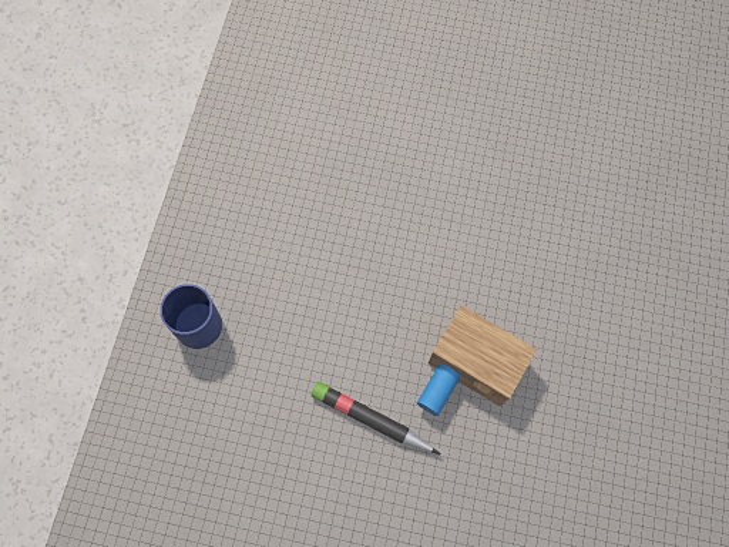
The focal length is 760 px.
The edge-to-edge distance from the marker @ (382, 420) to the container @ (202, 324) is 3.9 in.
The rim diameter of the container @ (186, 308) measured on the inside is 1.6 in.
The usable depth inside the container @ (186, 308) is 2.1 in.
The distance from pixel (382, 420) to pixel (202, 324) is 7.3 in.
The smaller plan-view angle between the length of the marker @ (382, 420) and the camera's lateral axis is 27°.
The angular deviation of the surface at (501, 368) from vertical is 90°.
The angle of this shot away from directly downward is 19°.
